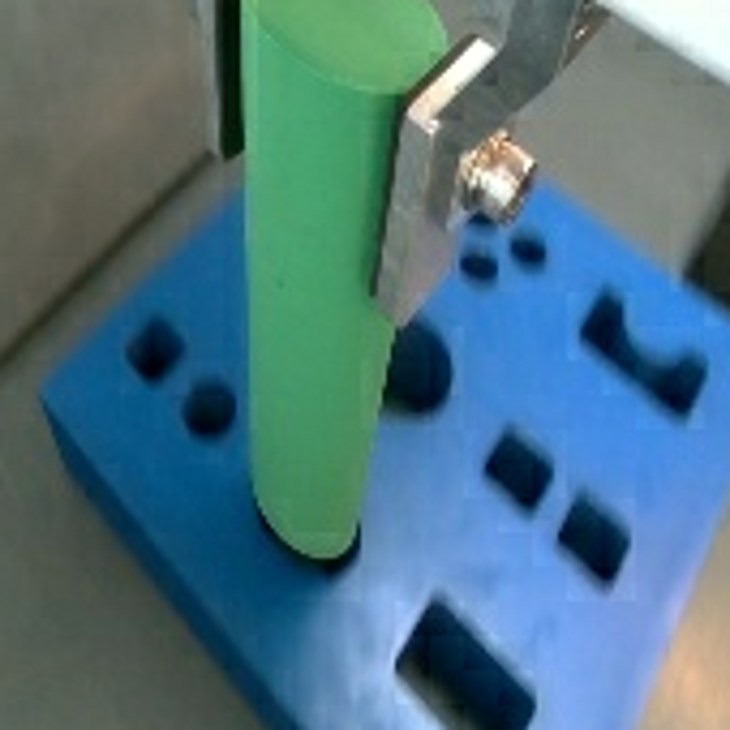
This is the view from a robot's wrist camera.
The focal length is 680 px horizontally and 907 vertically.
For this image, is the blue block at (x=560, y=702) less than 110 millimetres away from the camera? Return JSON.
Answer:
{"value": false}
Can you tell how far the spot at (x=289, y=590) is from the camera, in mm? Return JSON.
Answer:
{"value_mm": 241}
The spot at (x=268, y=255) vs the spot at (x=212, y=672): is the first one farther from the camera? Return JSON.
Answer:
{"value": false}
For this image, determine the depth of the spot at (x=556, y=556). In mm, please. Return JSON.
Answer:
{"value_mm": 262}
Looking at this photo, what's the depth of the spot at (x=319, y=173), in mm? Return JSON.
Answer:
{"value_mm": 131}
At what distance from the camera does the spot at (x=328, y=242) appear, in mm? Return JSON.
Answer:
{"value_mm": 141}
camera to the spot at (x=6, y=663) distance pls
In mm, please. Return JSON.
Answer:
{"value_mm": 260}
